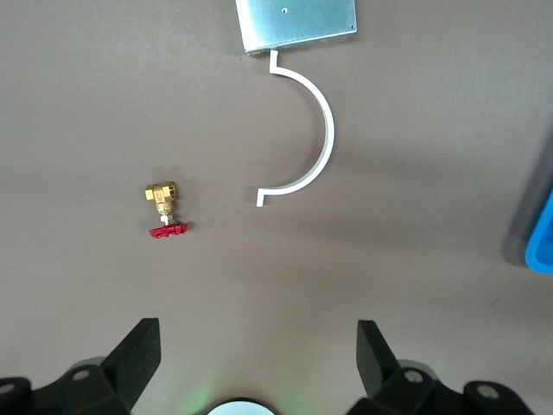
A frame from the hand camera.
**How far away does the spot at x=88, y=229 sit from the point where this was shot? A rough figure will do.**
0.49 metres

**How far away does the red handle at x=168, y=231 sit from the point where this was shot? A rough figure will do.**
0.46 metres

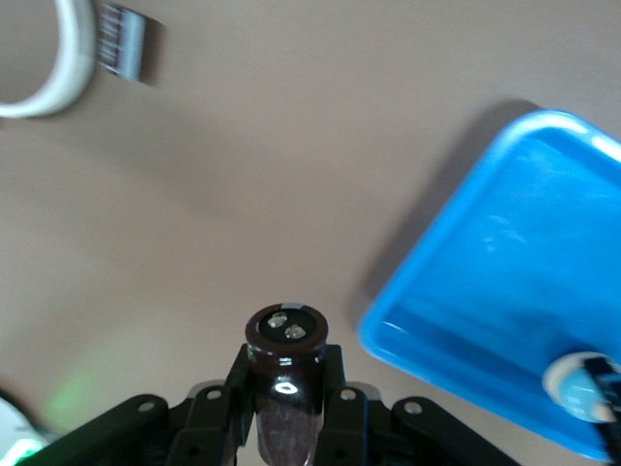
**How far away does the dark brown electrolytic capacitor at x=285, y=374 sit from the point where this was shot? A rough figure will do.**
0.13 metres

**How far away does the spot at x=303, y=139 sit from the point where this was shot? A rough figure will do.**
0.32 metres

